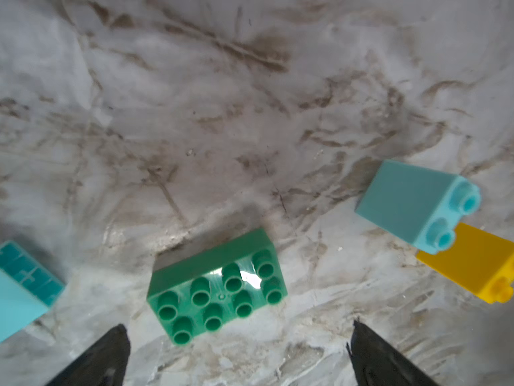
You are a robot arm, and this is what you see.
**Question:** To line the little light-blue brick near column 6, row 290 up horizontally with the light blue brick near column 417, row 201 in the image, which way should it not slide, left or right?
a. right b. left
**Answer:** b

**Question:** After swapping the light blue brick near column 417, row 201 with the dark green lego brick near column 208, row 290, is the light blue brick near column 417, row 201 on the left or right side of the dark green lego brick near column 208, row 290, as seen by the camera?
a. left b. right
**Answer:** a

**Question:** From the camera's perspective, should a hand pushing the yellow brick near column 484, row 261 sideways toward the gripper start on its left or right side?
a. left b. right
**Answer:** b

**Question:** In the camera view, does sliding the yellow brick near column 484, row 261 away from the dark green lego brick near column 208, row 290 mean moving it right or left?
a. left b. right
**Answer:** b

